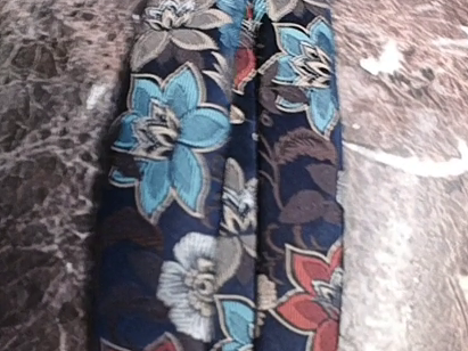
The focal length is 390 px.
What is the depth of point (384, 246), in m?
0.104
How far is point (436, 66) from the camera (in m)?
0.114
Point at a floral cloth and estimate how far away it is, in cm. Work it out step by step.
Pixel: (218, 270)
Endpoints: (97, 221), (341, 226)
Size in pixels = √((341 - 97)² + (226 - 221)²) = 244 px
Actual size ≈ 6.5 cm
Distance = focal length × actual size / size in pixels = 390 × 6.5 / 244 = 10.4 cm
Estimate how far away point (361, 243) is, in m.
0.104
